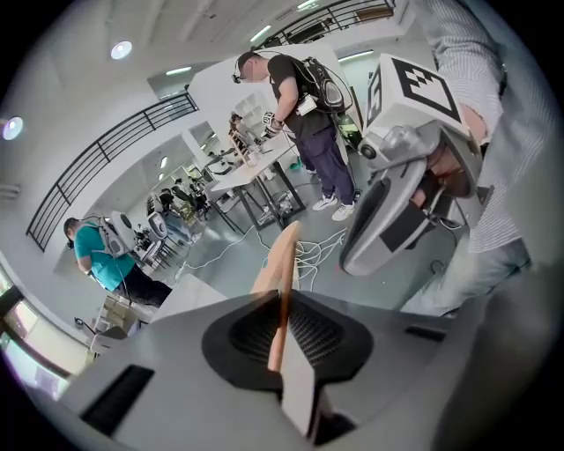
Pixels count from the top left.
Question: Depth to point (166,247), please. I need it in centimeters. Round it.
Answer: Roughly 282 centimeters.

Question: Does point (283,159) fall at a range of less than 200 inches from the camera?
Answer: Yes.

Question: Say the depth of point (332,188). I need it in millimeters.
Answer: Roughly 1437 millimeters.

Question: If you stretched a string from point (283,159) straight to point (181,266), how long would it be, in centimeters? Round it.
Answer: Roughly 324 centimeters.

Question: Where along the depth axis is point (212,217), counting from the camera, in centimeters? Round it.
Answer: Roughly 315 centimeters.

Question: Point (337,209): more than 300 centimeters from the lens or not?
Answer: No.

